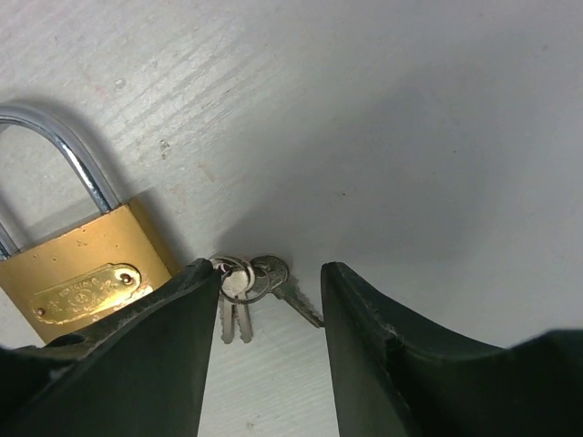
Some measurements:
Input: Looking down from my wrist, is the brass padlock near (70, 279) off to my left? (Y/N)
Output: Y
